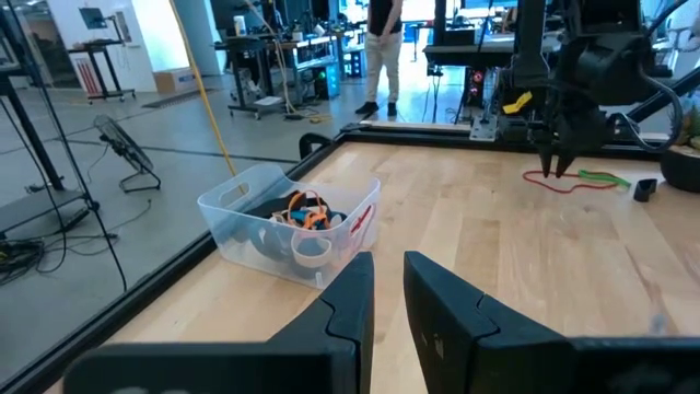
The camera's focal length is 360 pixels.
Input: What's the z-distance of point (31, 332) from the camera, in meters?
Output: ~1.474 m
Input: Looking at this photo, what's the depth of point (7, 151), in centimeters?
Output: ~365.3 cm
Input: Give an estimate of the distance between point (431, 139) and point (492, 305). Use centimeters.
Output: ~72.6 cm
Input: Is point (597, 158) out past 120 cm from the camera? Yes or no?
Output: no
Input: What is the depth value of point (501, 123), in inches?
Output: ~28.0 in
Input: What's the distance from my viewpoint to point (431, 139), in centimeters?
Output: ~76.4 cm
